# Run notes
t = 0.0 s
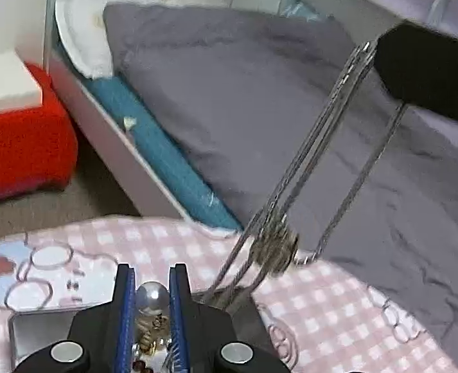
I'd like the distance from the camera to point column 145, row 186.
89.0 centimetres.

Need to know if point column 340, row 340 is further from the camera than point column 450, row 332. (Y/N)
N.

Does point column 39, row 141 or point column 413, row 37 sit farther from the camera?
Point column 39, row 141.

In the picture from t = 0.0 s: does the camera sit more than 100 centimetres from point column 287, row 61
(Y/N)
Y.

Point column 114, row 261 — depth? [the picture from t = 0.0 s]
29.2 centimetres.

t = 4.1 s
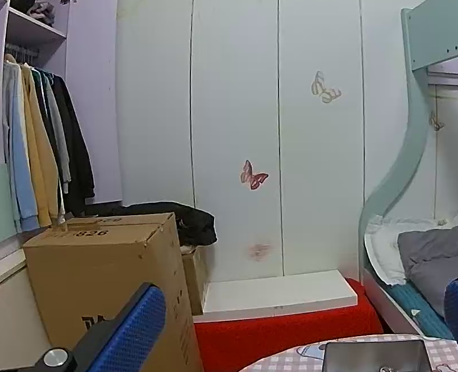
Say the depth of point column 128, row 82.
152.2 centimetres.

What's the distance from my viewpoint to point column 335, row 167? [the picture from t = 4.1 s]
153.9 centimetres.

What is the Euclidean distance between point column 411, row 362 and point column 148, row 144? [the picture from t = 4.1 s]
137.6 centimetres.

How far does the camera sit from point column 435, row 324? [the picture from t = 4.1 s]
92.8 centimetres.

